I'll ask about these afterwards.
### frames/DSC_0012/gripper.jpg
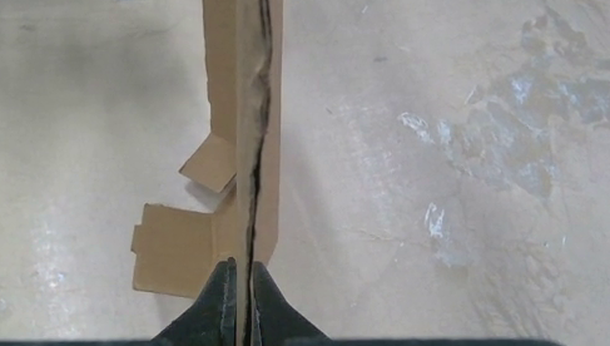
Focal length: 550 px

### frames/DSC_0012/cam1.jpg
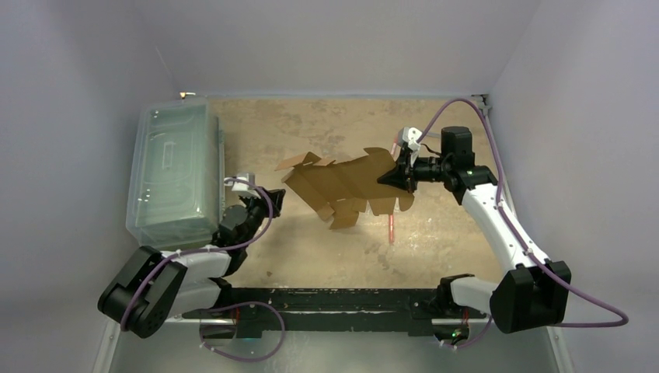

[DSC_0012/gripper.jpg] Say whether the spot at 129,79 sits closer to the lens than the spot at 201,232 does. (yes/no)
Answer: no
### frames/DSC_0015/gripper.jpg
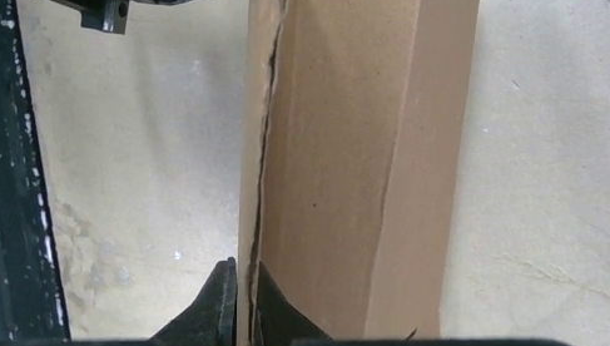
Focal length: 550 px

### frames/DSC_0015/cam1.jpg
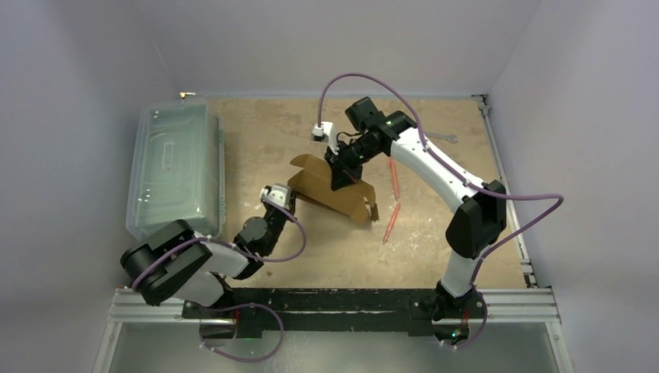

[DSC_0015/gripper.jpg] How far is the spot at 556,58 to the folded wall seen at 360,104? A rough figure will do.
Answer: approximately 16 cm
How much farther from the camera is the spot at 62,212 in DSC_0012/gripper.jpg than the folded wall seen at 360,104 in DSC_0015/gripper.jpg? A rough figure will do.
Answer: 19 cm
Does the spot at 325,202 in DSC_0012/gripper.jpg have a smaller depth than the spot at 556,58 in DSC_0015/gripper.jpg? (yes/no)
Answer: no
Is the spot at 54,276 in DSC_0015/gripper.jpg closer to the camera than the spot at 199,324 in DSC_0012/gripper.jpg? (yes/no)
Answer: no
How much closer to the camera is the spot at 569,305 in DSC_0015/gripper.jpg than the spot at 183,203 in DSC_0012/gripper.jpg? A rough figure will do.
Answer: 8 cm
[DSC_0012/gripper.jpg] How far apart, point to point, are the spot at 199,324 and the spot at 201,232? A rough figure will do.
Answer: approximately 28 cm
